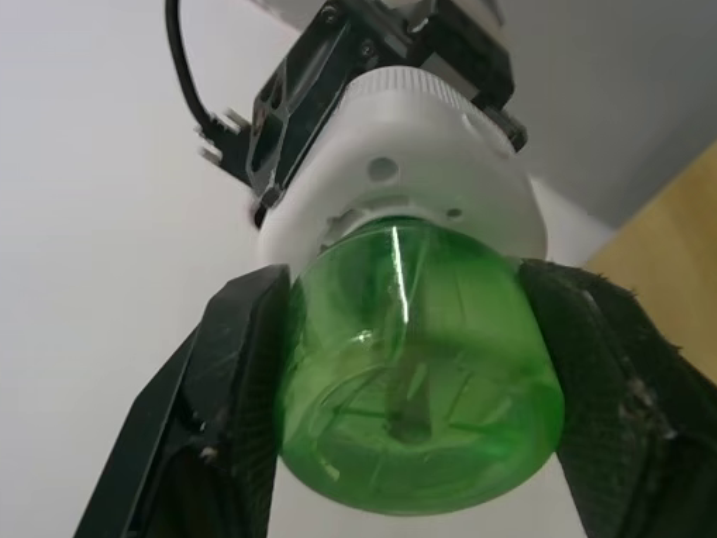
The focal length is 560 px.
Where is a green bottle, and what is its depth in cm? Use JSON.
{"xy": [417, 372], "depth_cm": 7.4}
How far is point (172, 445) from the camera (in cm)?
6.0
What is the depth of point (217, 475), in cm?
6.1
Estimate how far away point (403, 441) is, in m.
0.078
